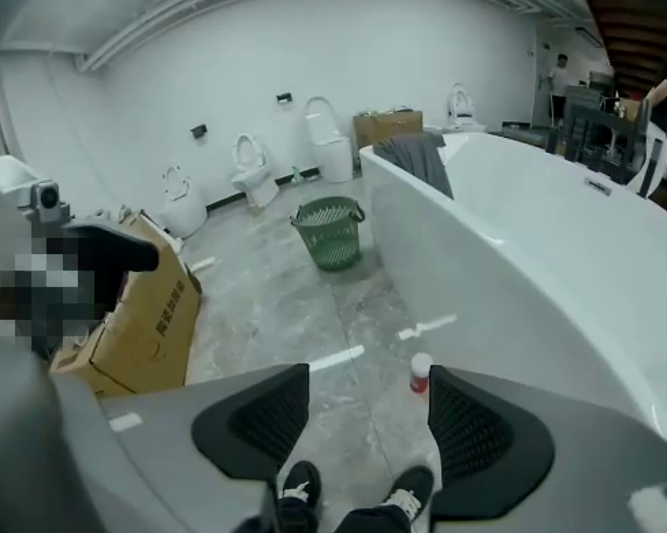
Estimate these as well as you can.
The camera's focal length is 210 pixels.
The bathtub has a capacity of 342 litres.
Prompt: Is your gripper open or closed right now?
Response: My gripper is open, with a wide gap between its two dark jaws.

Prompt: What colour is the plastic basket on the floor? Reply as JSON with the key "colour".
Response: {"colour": "green"}

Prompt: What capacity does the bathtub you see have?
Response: 342 litres

Prompt: How far back from the lens is the bottle at (418, 372) in m? A rough figure will do.
Response: 0.5 m.

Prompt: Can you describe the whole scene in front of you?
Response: I'm in a room with white walls and a shiny grey floor, where several toilets stand along the far wall. A large white bathtub with a dark cloth over its edge fills the right side, and a plastic basket sits on the floor beside it. There are cardboard boxes on the left and near the back wall, and a person is standing in the far background.

